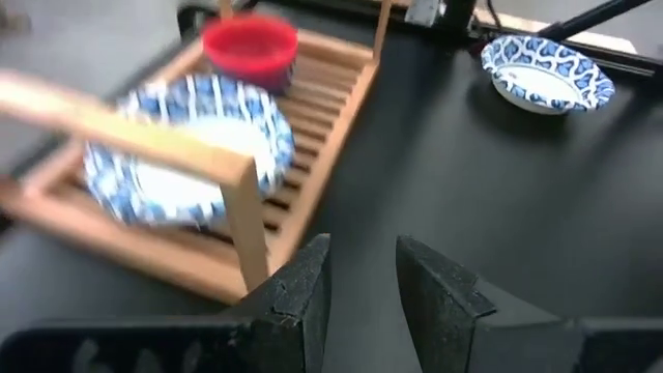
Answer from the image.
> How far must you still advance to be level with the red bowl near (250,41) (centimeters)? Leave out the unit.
40.6
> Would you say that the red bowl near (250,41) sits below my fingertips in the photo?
no
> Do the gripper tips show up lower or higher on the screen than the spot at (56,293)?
higher
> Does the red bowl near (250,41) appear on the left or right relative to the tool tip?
left
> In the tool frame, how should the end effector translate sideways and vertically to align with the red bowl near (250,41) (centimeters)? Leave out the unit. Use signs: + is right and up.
-12.8, 9.0
